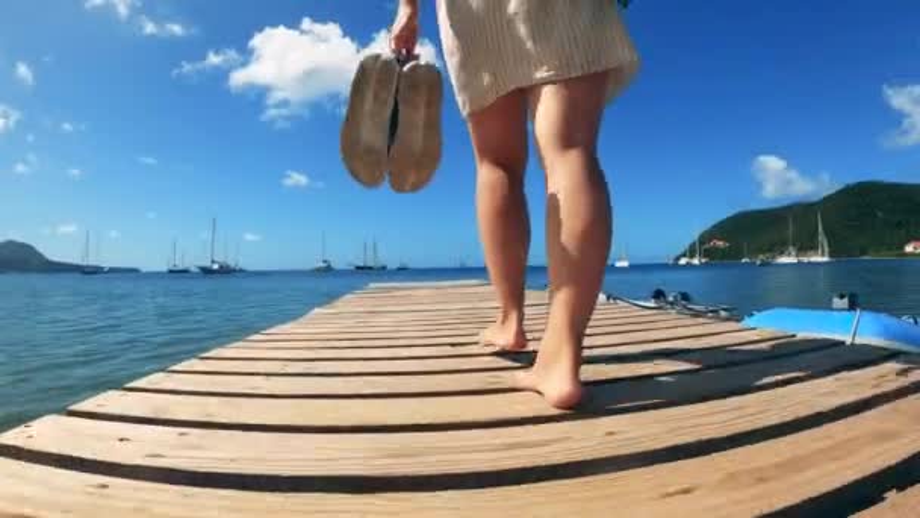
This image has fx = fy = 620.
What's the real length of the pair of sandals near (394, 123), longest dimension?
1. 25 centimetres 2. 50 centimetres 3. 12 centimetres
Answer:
1
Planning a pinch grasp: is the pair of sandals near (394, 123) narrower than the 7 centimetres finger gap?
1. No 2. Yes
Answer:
1
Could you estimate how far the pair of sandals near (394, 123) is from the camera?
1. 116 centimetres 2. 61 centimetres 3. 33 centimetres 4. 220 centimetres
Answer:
1
